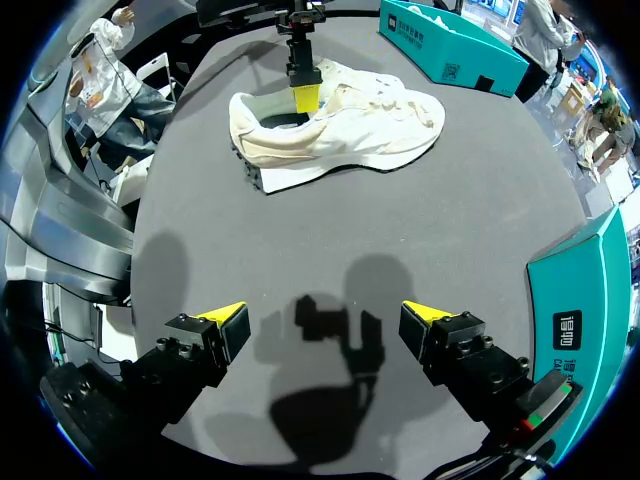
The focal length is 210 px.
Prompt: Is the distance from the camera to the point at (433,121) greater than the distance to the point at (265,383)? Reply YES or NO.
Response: YES

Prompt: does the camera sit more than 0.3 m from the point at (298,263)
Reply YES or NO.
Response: NO

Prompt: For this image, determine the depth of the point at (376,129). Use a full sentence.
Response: The camera's distance to the point at (376,129) comes out to 0.212 m.

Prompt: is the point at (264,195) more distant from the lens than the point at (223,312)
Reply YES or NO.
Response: YES

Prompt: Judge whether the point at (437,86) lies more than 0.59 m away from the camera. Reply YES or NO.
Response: NO

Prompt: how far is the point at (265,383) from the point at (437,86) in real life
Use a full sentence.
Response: The real-world distance between the point at (437,86) and the point at (265,383) is approximately 0.589 m.

